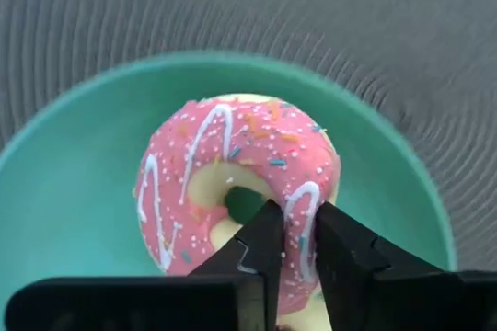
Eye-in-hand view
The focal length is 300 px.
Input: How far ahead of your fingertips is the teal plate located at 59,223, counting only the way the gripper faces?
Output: About 1.0 inches.
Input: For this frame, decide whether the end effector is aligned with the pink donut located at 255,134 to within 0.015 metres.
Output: No.
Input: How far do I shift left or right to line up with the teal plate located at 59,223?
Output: Estimate: 4.4 inches to the left.
